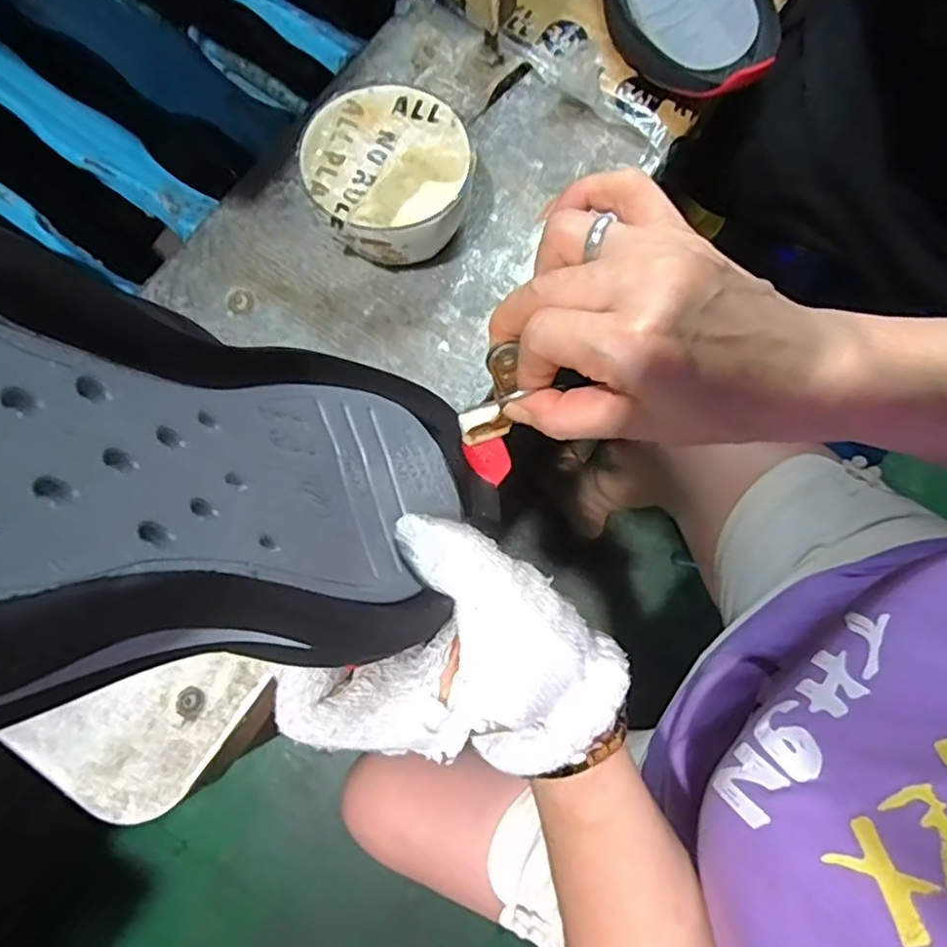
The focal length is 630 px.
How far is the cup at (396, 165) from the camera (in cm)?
41.1
